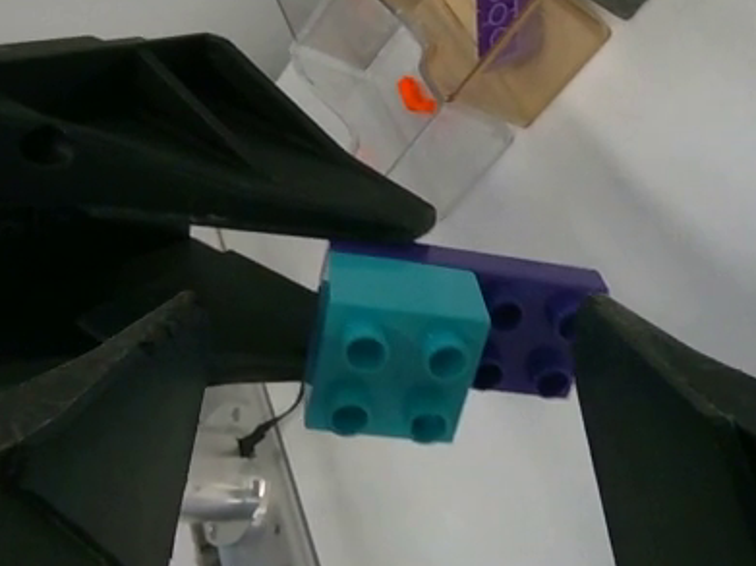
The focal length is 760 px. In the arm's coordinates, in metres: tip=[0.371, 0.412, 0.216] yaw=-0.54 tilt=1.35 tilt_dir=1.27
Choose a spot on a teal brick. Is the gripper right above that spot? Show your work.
Teal brick: pixel (387, 352)
Going straight down, the gripper lands at: (390, 311)
Offset right in the image ≈ 0.000 m
Offset up in the image ≈ -0.008 m
Image right, in the arm's axes = (cos(yaw), sin(yaw)) = (cos(-0.54), sin(-0.54)) = (0.858, -0.514)
Image up, in the arm's axes = (-sin(yaw), cos(yaw)) = (0.514, 0.858)
Move = offset right * image right + offset up * image up = 0.000 * (0.858, -0.514) + (-0.008) * (0.514, 0.858) = (-0.004, -0.007) m
Target = tip + move = (0.371, 0.412) + (-0.004, -0.007) = (0.367, 0.405) m
Length of the move = sqrt((-0.004)^2 + (-0.007)^2) = 0.008 m
Lined up (within 0.02 m)? 0.008 < 0.02, so yes
